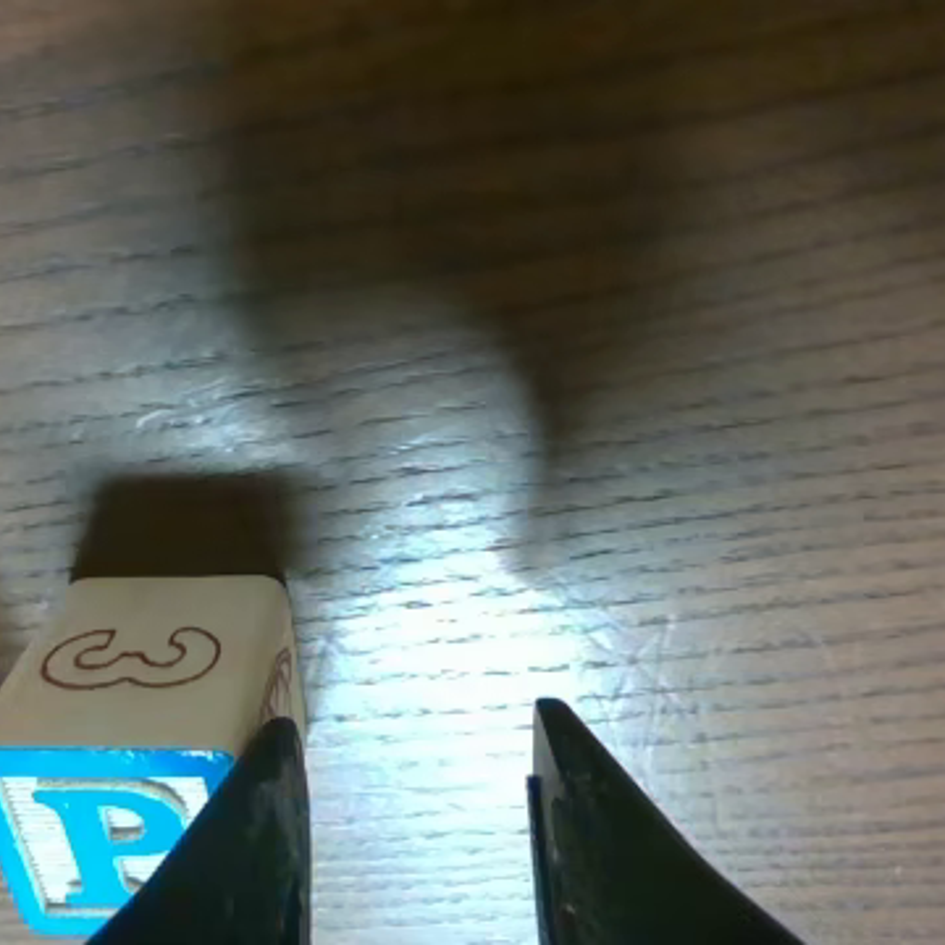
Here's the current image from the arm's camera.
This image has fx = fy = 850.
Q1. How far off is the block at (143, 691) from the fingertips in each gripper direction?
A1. 28 mm to the left, 9 mm up, 4 mm forward

